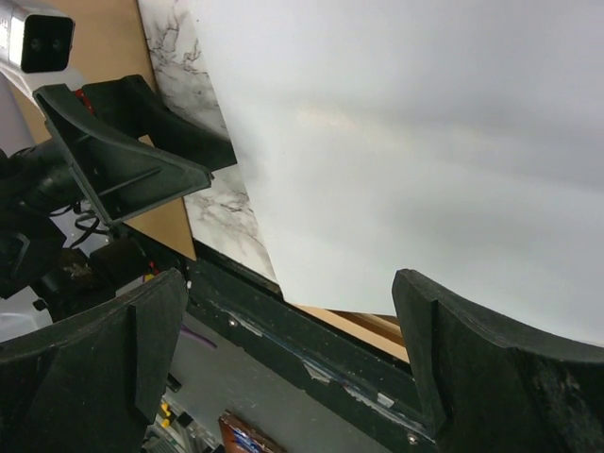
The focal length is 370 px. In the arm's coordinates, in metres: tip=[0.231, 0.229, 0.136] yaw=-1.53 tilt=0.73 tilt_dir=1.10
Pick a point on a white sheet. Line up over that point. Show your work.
White sheet: pixel (422, 136)
Spot straight below the gripper: (414, 180)
Error right in the image ≈ 0.001 m
Error up in the image ≈ 0.028 m
Image right, in the arm's axes = (cos(yaw), sin(yaw)) = (cos(-1.53), sin(-1.53)) = (0.041, -0.999)
Image up, in the arm's axes = (-sin(yaw), cos(yaw)) = (0.999, 0.041)
Move = error right × image right + error up × image up = 0.001 × (0.041, -0.999) + 0.028 × (0.999, 0.041) = (0.028, 0.000) m
New position = tip + move = (0.231, 0.229) + (0.028, 0.000) = (0.259, 0.229) m
Distance to move = √(0.028² + 0.000²) = 0.028 m
Already lined up (within 0.02 m)? 0.028 ≥ 0.02, so no
